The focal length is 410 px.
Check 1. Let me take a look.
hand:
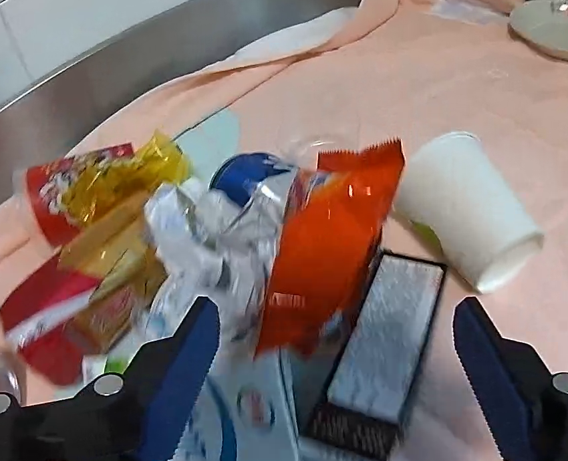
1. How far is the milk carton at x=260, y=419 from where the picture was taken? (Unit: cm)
About 16.9 cm
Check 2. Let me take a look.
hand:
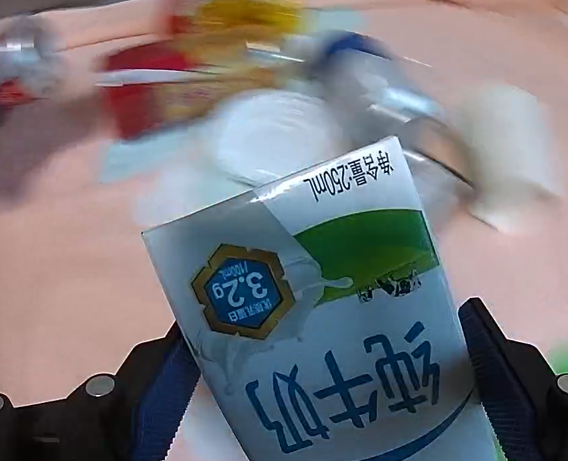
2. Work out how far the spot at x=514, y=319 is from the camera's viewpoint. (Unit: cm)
About 21.6 cm
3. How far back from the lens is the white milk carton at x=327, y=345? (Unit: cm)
About 9.0 cm
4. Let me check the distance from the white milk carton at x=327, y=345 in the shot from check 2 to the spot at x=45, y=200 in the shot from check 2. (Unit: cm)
About 27.2 cm
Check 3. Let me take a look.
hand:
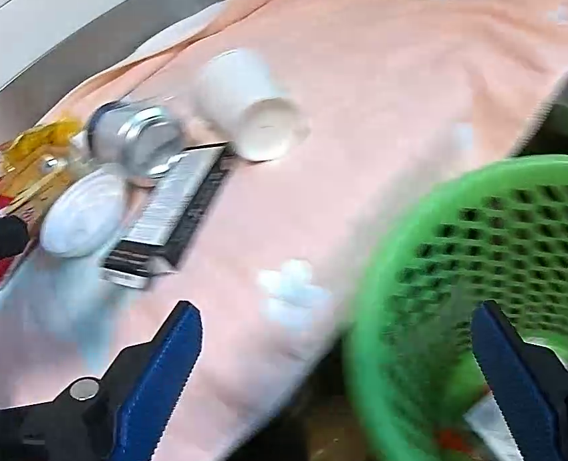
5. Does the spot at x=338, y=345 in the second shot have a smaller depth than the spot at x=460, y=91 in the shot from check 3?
Yes
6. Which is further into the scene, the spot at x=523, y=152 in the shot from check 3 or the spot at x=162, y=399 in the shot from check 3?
The spot at x=523, y=152 in the shot from check 3
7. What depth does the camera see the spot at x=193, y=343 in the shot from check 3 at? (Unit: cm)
About 11.3 cm
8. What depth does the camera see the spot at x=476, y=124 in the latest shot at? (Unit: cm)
About 28.4 cm
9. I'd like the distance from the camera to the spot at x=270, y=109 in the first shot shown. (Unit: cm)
About 42.9 cm
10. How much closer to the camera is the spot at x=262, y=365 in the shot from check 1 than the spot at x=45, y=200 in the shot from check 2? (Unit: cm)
10.1 cm
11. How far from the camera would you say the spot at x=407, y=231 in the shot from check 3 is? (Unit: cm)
About 26.1 cm
